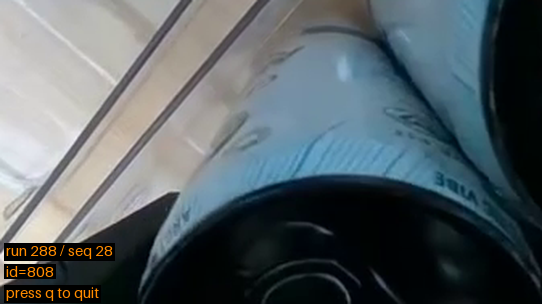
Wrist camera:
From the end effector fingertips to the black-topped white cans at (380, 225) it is four centimetres.
